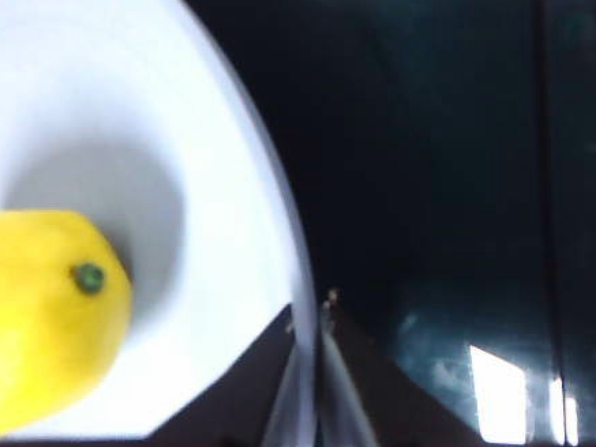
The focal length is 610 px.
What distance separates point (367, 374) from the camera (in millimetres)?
98

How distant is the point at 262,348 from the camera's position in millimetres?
107

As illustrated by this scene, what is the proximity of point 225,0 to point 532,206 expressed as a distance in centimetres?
8.7

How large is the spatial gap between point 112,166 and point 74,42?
0.034 metres

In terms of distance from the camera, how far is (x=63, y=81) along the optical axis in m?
0.167

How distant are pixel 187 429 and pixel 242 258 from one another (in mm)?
72

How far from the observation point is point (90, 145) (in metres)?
0.171

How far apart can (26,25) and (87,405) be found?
0.114 metres

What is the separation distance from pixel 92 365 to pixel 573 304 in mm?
110

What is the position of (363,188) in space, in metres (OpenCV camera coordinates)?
(0.015, -0.008, 0.143)

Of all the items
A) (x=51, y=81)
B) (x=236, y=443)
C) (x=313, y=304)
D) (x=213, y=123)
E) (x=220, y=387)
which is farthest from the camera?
(x=51, y=81)

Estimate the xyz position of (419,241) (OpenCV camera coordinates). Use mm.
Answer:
(28, 4, 139)

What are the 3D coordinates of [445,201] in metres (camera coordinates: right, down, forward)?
(0.032, -0.005, 0.135)

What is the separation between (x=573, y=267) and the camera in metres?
0.124

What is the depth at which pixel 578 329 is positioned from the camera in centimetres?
12.5

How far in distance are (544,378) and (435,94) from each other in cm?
6.5

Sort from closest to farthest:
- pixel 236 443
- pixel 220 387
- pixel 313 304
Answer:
pixel 236 443 < pixel 220 387 < pixel 313 304

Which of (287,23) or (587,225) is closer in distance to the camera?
(587,225)

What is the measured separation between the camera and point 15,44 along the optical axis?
0.170 metres

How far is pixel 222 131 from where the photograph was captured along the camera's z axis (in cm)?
14.3

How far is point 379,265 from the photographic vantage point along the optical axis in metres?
0.145

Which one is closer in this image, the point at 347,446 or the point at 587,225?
the point at 347,446

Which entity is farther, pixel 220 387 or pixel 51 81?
pixel 51 81
